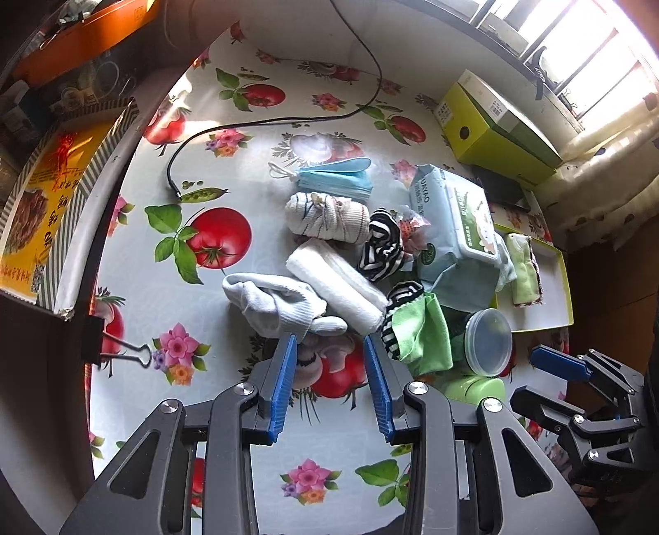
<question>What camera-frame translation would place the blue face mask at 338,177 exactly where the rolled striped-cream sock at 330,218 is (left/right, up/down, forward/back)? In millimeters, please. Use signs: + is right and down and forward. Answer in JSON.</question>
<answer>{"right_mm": -9, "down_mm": 54, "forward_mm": -33}</answer>
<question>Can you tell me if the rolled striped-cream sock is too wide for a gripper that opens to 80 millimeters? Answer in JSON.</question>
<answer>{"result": false}</answer>
